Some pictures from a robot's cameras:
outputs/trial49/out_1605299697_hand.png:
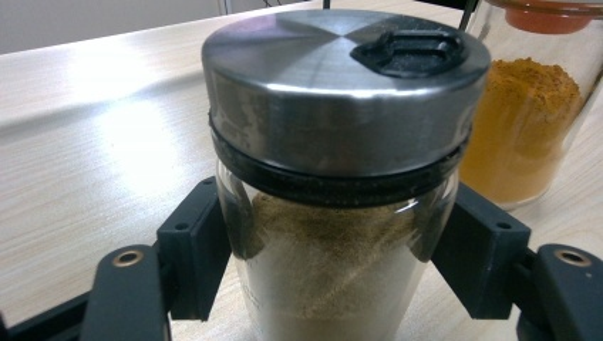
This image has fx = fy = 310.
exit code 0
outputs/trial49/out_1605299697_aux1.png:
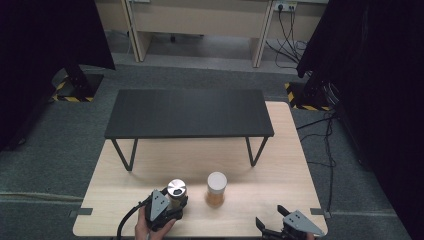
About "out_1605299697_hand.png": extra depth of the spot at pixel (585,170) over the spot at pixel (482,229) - 0.11m
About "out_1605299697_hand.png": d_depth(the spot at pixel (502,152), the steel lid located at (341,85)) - 0.09m
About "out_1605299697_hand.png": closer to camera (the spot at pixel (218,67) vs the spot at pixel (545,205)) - the spot at pixel (218,67)
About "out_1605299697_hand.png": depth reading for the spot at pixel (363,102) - 0.04m
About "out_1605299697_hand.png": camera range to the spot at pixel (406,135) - 0.05m
